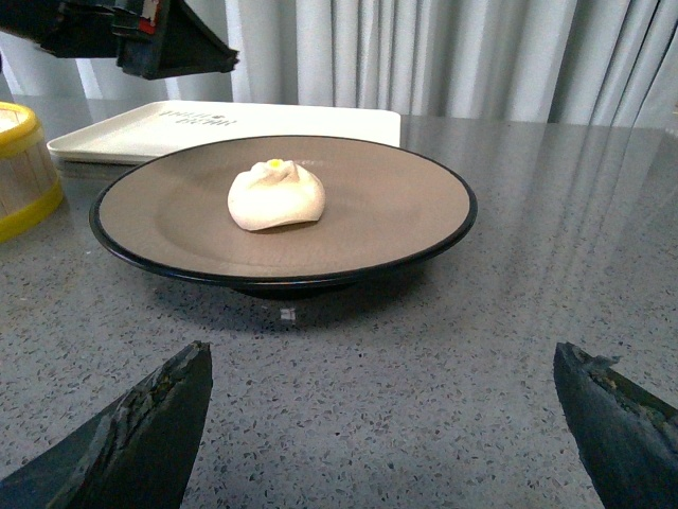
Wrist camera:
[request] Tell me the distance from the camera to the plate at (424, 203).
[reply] 27.4 cm.
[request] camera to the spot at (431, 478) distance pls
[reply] 15.1 cm.
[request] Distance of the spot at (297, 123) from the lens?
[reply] 59.7 cm.
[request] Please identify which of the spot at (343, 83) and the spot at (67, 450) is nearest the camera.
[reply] The spot at (67, 450).
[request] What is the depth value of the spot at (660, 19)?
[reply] 56.3 cm.
